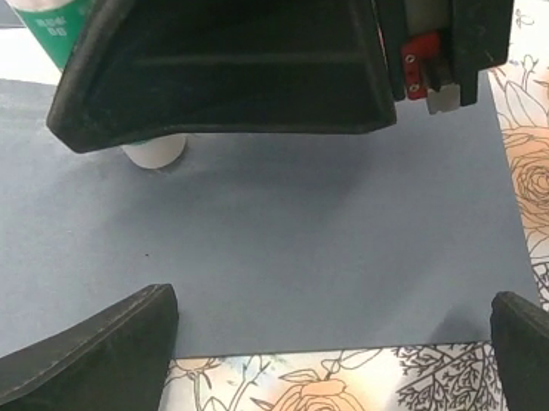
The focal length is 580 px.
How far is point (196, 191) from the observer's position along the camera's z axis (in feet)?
0.565

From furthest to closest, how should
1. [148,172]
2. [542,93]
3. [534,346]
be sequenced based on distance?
[542,93]
[148,172]
[534,346]

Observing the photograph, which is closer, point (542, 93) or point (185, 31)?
point (185, 31)

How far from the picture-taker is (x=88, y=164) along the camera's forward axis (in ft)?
0.574

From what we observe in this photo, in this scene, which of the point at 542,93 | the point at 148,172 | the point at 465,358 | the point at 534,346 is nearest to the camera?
the point at 534,346

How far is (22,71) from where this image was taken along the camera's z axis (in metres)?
0.189

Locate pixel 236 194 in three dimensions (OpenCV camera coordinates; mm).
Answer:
(-11, -3, 172)

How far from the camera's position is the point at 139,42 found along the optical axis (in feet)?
0.390

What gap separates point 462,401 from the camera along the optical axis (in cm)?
14.7

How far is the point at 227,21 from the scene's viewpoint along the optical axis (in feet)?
0.373

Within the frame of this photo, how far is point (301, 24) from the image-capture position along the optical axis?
0.367 ft

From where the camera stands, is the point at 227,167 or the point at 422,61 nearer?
the point at 422,61

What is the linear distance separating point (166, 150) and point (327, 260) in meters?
0.055

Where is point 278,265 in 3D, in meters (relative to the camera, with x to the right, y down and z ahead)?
(0.001, 0.017, 0.163)

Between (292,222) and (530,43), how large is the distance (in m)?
0.115

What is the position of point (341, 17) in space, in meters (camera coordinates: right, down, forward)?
(0.012, -0.034, 0.106)

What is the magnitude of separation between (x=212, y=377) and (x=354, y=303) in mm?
43

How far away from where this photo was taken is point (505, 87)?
19.6cm

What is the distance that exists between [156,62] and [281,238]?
0.063 meters

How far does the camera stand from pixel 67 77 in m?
0.129

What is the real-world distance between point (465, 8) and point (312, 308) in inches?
3.55

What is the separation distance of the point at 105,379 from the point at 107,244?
61mm

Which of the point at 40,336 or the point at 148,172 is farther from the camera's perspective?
the point at 148,172
